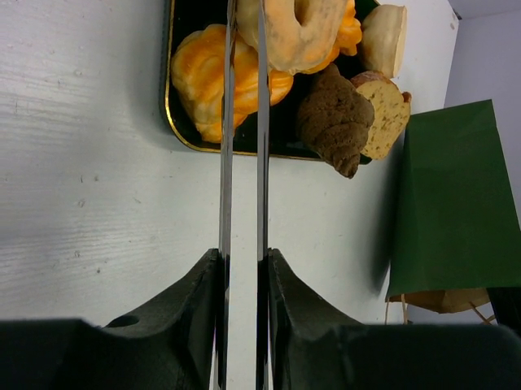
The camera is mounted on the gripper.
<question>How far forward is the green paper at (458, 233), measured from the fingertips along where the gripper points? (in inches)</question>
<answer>roughly 6 inches</answer>
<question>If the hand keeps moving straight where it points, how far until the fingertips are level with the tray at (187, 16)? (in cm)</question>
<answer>roughly 14 centimetres</answer>
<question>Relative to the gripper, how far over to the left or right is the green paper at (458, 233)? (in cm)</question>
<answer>right: 26 centimetres</answer>
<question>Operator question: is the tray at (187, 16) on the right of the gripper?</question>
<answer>no</answer>
